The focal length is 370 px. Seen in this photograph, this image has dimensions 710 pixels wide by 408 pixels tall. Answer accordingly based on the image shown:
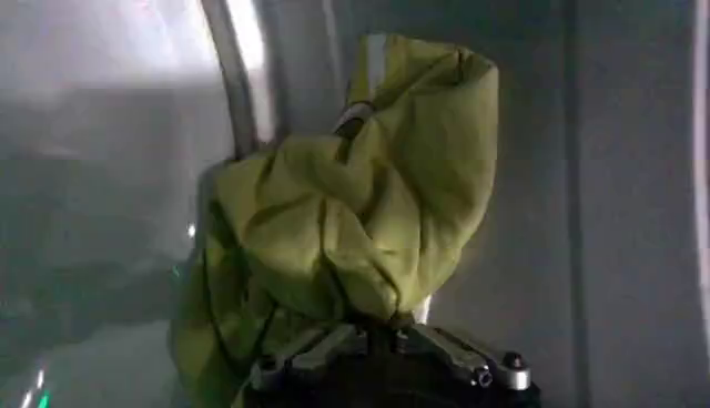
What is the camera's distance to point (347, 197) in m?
0.160

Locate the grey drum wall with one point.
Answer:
[621, 199]

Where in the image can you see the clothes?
(355, 210)
